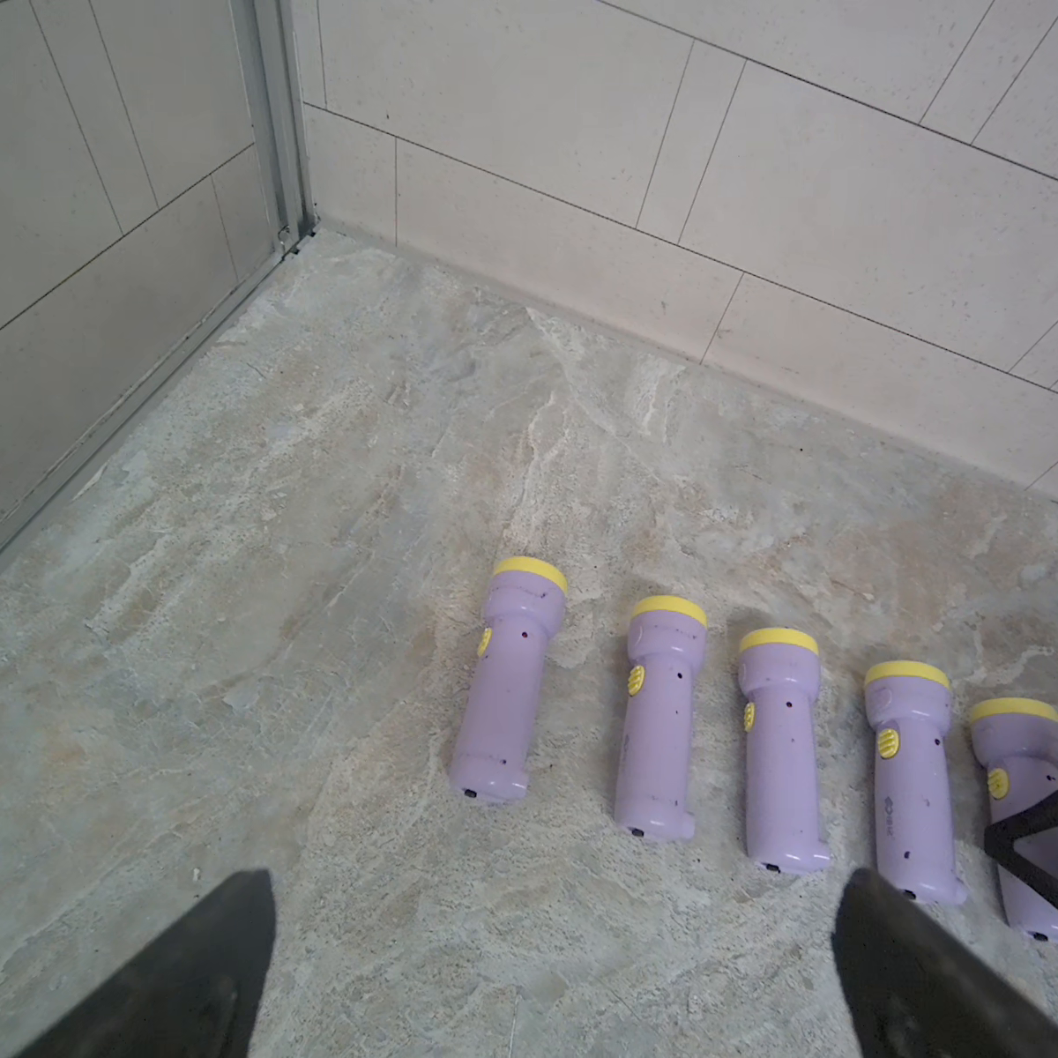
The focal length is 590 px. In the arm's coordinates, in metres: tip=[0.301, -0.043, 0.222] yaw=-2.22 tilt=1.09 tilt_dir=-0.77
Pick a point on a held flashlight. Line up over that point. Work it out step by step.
Held flashlight: at (1018, 761)
Spot straight below the gripper: (448, 958)
Error right in the picture ≈ 0.322 m
Error up in the picture ≈ 0.090 m
Picture right, in the arm's axes = (cos(yaw), sin(yaw)) = (cos(-2.22), sin(-2.22)) = (-0.605, -0.797)
Picture up, in the arm's axes = (-sin(yaw), cos(yaw)) = (0.797, -0.605)
Move = error right × picture right + error up × picture up = 0.322 × (-0.605, -0.797) + 0.090 × (0.797, -0.605) = (-0.123, -0.311) m
Target = tip + move = (0.301, -0.043) + (-0.123, -0.311) = (0.178, -0.354) m
Length of the move = √((-0.123)² + (-0.311)²) = 0.334 m
Lined up before moving (within 0.02 m)? 0.334 ≥ 0.02, so no
